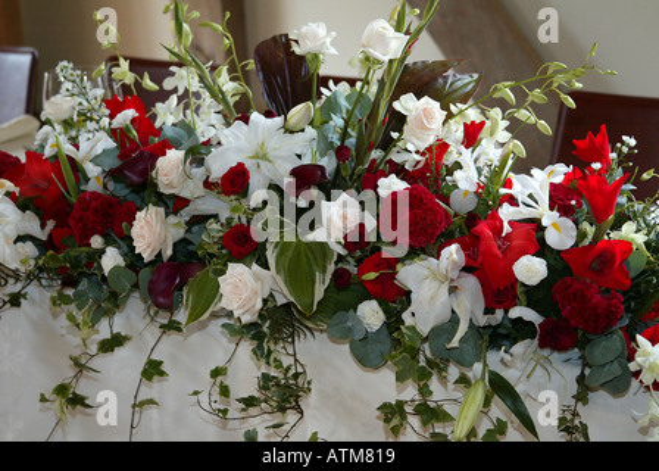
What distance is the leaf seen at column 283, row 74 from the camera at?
173.9 cm
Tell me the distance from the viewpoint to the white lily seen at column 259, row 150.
160.4 cm
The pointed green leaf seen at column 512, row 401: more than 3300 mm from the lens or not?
no
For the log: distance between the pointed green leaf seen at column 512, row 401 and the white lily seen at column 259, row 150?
50.0 cm
